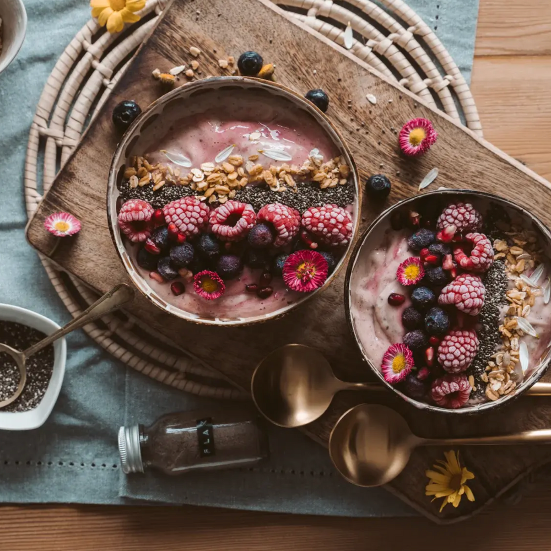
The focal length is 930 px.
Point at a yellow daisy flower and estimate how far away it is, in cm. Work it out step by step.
Pixel: (449, 480)
Edges: (448, 451), (454, 506)
Span in the image = sqrt((454 - 448)^2 + (506 - 451)^2) = 55 px
True span: about 3.1 cm
Depth = focal length * true span / span in the image = 930 * 3.1 / 55 = 52.4 cm
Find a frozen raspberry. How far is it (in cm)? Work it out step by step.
Pixel: (329, 224)
Edges: (303, 213), (351, 233)
Span in the image = sqrt((351 - 303)^2 + (233 - 213)^2) = 52 px
True span: about 2.7 cm
Depth = focal length * true span / span in the image = 930 * 2.7 / 52 = 48.3 cm
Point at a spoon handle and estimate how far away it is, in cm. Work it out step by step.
Pixel: (88, 315)
Edges: (24, 355), (131, 288)
Span in the image = sqrt((131 - 24)^2 + (355 - 288)^2) = 126 px
True span: about 6.8 cm
Depth = focal length * true span / span in the image = 930 * 6.8 / 126 = 50.2 cm
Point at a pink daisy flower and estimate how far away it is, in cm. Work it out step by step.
Pixel: (304, 271)
Edges: (283, 279), (327, 263)
Span in the image = sqrt((327 - 283)^2 + (279 - 263)^2) = 47 px
True span: about 2.4 cm
Depth = focal length * true span / span in the image = 930 * 2.4 / 47 = 47.5 cm
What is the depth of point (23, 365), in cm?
53.7
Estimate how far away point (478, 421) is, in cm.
52.2
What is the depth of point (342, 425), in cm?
51.5
